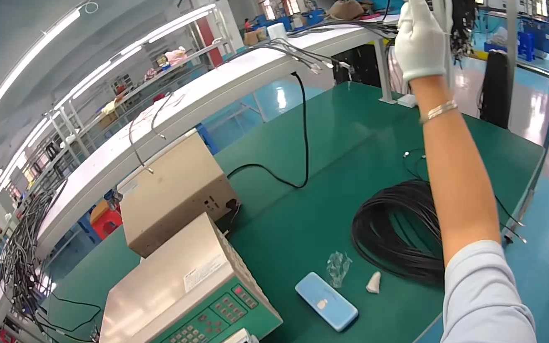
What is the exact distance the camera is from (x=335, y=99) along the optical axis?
4.521ft

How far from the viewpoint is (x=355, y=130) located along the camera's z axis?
1.027 meters

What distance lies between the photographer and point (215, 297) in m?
0.379

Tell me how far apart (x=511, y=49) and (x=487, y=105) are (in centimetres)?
29.7

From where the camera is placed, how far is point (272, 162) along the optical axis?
1.034 metres

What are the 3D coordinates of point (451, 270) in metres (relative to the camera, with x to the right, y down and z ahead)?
(0.202, 0.114, 0.228)

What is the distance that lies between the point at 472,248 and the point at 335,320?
1.132ft

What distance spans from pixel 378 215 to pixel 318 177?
0.278 metres

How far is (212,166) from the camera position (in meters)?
0.920

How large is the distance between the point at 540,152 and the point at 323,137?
3.215 ft

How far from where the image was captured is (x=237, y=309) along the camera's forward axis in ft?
1.318

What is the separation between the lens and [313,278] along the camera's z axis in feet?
1.844

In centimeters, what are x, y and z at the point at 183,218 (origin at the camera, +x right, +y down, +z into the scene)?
(-31.1, 14.7, 81.3)

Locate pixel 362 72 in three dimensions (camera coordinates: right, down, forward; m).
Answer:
(0.611, -0.738, 1.686)

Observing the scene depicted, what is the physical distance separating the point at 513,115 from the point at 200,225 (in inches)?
209.67

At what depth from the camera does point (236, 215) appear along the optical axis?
2.865 ft

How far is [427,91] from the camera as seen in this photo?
28.2 cm
